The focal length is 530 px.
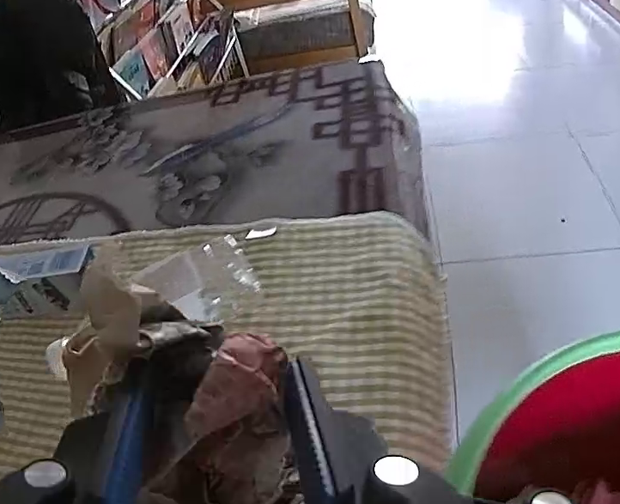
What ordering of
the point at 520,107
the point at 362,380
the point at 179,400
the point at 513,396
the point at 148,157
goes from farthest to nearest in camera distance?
the point at 520,107
the point at 148,157
the point at 362,380
the point at 513,396
the point at 179,400

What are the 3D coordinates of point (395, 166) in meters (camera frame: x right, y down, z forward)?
(0.086, -0.084, 0.516)

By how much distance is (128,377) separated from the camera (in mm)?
105

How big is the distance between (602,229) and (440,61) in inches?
51.57

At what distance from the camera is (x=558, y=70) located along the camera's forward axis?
2.136 metres

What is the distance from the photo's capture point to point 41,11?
0.874 metres

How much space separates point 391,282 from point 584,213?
1322mm

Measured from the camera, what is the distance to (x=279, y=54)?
2058 mm

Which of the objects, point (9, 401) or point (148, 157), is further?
point (148, 157)

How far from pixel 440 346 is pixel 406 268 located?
71mm

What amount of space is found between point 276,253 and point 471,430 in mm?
242

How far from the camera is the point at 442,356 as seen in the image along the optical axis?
1.191ft

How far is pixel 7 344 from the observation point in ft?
1.370

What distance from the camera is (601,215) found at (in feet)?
4.710

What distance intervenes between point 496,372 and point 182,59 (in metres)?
1.272

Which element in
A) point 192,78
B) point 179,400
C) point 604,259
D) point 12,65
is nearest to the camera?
point 179,400

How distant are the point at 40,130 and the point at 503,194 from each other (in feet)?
4.393

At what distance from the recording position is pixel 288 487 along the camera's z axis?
0.112 metres

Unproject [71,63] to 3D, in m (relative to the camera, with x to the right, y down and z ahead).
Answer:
(-0.481, -0.394, 0.962)

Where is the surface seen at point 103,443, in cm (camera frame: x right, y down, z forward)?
(-3.5, 3.4, 8.2)

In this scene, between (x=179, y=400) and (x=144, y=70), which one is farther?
(x=144, y=70)

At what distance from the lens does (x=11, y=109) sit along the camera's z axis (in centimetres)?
86.4

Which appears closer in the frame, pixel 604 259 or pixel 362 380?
pixel 362 380
